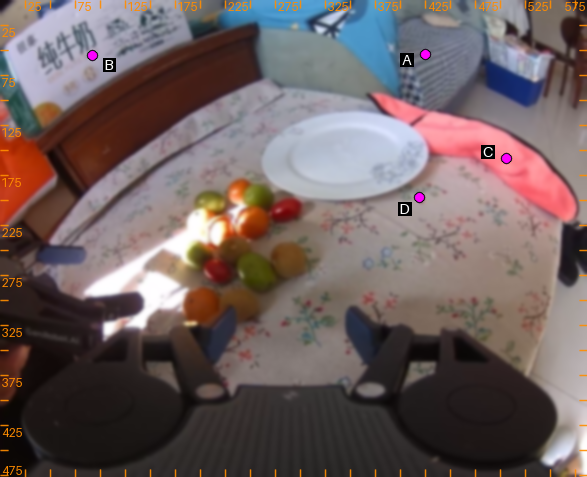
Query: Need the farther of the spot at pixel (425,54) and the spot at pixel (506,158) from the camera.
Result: The spot at pixel (425,54)
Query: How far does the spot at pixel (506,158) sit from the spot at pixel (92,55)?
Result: 64.4 centimeters
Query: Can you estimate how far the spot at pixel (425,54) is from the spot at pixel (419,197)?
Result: 59.0 centimeters
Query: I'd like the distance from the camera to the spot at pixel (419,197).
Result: 25.9 centimeters
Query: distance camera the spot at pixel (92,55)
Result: 28.8 centimeters
